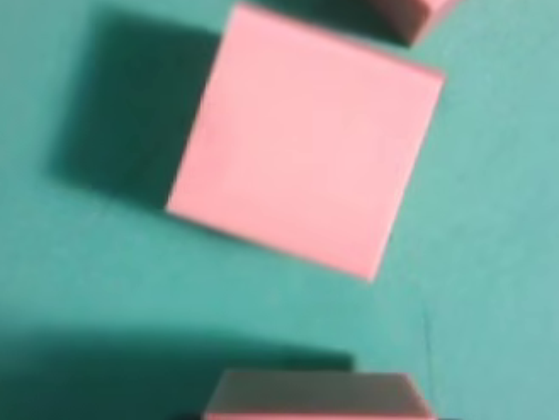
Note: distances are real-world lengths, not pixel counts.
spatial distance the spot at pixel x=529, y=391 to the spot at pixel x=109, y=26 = 9.5 cm
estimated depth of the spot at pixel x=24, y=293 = 14.5 cm
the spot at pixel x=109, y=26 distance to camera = 14.3 cm
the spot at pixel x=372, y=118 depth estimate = 11.2 cm
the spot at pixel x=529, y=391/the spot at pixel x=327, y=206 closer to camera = The spot at pixel x=327, y=206
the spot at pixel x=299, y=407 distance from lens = 10.9 cm
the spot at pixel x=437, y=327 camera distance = 14.3 cm
